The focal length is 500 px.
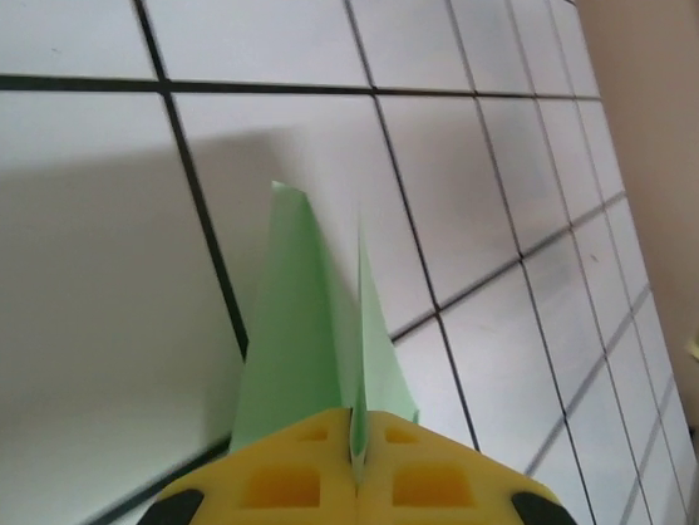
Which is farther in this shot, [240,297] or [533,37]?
[533,37]

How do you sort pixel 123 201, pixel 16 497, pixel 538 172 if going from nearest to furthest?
1. pixel 16 497
2. pixel 123 201
3. pixel 538 172

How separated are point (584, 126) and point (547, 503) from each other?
1.478 feet

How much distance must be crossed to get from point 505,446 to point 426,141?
0.153m

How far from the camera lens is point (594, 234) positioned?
407mm

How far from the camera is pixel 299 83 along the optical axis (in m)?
0.180

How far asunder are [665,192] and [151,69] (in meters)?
0.588

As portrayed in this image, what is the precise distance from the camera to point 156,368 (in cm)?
12.5

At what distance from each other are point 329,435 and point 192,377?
0.064 meters

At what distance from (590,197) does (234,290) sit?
0.365 m

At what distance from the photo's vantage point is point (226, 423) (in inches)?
5.36

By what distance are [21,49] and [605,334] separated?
1.308 feet

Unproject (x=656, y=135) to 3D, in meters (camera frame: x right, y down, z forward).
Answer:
(0.344, -0.142, 0.547)

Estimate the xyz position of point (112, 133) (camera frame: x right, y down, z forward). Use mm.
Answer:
(-61, -33, 126)

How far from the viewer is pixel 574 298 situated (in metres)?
0.347

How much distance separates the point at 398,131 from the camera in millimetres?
223

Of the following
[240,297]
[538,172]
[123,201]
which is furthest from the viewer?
[538,172]

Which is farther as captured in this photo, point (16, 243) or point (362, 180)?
point (362, 180)

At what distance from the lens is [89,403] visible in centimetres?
11.2

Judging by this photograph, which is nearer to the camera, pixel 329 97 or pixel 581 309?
pixel 329 97

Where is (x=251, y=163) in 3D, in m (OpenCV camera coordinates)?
(-0.031, -0.031, 0.158)

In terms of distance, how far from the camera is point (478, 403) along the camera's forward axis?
23.2cm

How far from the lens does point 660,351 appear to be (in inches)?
19.73
